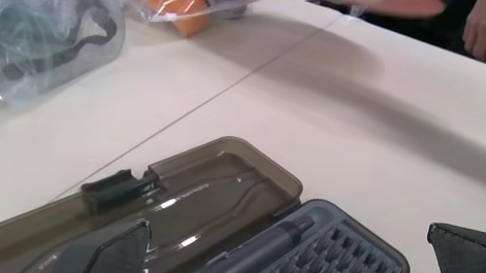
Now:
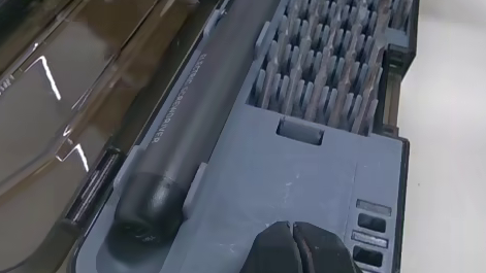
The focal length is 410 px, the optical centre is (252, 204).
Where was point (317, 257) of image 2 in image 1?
on the gripper
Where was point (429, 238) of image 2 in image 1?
out of view
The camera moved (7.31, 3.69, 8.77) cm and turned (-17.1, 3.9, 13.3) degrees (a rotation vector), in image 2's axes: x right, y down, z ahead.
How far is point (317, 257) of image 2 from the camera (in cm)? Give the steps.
In image 1: it moves with the camera, so can't triangulate
Depth: about 7.8 cm
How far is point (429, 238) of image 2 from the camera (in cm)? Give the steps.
In image 1: out of view, so can't triangulate
Depth: about 11.7 cm
